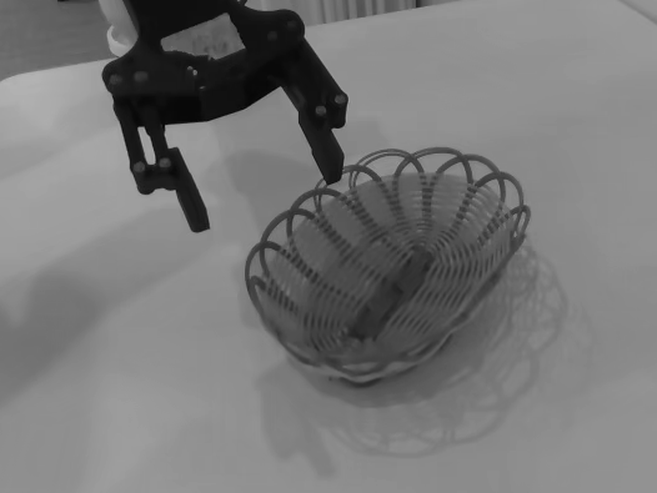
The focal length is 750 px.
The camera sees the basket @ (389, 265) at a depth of 41 cm.
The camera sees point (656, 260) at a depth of 41 cm.
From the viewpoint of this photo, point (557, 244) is 43 cm away.
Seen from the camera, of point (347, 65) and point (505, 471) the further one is point (347, 65).
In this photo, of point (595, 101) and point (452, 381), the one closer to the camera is point (452, 381).
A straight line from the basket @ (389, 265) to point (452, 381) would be 8 cm long.
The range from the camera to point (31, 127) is 62 cm.
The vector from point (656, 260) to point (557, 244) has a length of 5 cm.
